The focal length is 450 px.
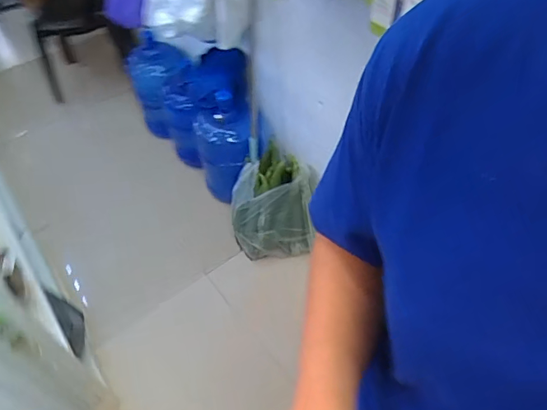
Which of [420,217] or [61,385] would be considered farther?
[61,385]

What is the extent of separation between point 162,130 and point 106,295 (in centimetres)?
74.6

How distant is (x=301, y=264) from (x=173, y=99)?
2.744 feet

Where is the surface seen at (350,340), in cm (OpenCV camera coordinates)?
(6.5, 11.4, 37.6)

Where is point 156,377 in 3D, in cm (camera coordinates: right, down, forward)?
(-42.1, 62.3, 161.2)

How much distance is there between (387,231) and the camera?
30.3cm

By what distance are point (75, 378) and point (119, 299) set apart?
68.0cm

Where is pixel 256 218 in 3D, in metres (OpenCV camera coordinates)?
(-0.060, 0.050, 1.605)

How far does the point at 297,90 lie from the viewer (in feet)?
4.524

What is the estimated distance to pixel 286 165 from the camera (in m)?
1.608

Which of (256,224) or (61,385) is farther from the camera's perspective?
(256,224)

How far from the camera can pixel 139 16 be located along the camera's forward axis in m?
1.629

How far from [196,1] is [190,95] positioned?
14.26 inches

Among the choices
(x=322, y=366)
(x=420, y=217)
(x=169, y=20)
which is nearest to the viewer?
(x=420, y=217)

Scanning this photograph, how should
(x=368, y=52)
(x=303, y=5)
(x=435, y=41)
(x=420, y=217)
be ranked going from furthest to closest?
(x=368, y=52) > (x=303, y=5) > (x=420, y=217) > (x=435, y=41)

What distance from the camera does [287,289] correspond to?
1772 millimetres

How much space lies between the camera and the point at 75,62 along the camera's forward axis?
257.4 centimetres

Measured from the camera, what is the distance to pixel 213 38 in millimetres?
1460

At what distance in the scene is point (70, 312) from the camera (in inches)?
57.44

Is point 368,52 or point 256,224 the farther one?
point 256,224

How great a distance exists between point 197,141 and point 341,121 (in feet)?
1.886

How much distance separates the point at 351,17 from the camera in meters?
1.154

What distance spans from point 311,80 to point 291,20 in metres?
0.224
